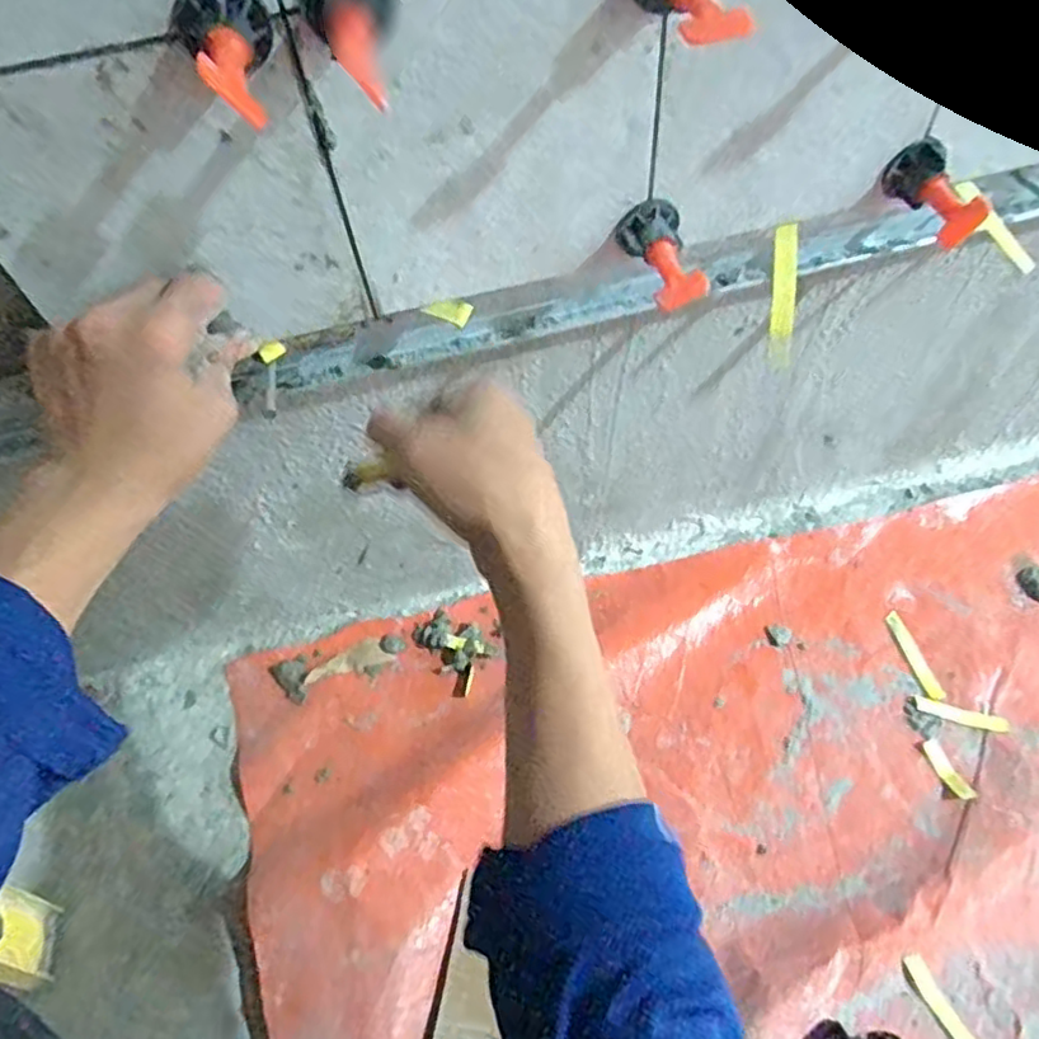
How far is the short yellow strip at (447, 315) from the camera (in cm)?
41.1
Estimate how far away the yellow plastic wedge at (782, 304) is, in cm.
42.6
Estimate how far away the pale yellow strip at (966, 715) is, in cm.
63.9
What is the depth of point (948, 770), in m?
0.608
